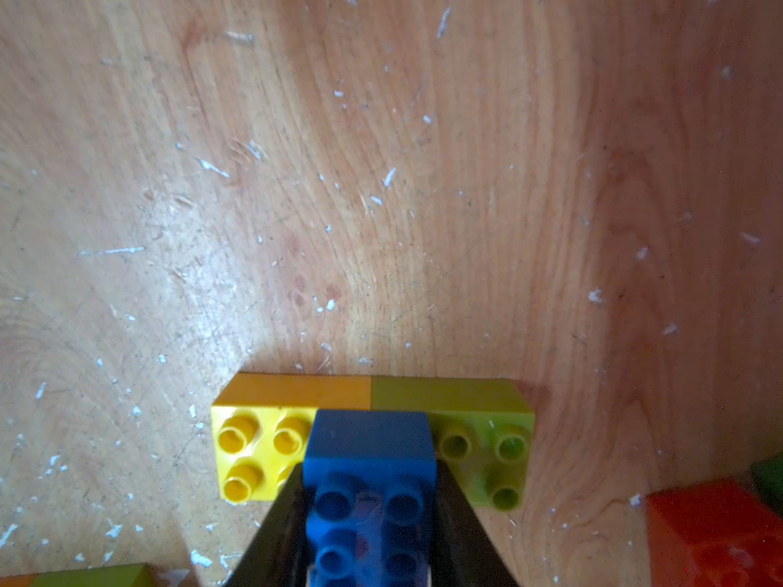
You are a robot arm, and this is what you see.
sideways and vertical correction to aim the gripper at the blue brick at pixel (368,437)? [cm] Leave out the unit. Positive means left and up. 0.1, 2.2
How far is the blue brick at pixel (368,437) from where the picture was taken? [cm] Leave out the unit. 8.2
